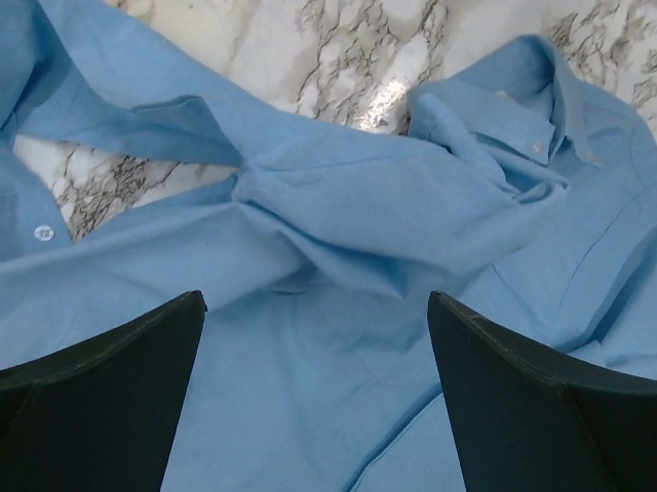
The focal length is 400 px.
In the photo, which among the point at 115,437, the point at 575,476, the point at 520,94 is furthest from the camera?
the point at 520,94

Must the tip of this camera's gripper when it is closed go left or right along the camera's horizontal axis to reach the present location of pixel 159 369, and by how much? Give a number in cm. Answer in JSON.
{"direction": "left", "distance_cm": 4.2}

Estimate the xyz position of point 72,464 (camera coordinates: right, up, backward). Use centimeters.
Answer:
(-4.9, -4.1, -7.6)

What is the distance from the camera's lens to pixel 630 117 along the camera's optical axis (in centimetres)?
33.7

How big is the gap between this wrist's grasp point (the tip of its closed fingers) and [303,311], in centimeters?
15.9

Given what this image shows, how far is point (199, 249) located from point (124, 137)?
0.122 m

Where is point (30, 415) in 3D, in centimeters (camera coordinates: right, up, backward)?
(-4.9, -2.7, -6.5)

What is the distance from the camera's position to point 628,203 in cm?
34.3

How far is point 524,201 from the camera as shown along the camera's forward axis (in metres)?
0.211

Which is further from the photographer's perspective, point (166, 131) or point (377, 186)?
point (166, 131)

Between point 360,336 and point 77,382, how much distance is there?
0.245 meters

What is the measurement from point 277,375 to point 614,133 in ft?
1.092

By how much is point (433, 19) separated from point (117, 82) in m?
0.257

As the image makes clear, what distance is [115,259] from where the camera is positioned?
24.4cm

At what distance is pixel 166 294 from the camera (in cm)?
24.6

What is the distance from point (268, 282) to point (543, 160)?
18.7cm

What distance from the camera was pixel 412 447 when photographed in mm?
302

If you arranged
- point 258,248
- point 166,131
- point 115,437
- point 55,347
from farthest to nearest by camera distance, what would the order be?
1. point 166,131
2. point 55,347
3. point 258,248
4. point 115,437

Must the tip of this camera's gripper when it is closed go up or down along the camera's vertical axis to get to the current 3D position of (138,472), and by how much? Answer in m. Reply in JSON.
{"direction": "down", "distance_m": 0.037}

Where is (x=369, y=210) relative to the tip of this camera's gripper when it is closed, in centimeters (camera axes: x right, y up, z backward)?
(2.6, 4.0, -6.0)

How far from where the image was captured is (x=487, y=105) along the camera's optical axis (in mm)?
268

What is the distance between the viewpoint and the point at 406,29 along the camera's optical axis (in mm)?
337

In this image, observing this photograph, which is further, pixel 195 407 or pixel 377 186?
pixel 195 407

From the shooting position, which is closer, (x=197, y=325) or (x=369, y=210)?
(x=197, y=325)

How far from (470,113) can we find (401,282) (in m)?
0.129

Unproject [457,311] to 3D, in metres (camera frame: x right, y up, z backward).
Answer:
(0.038, -0.018, -0.121)

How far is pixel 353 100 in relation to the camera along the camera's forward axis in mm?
328
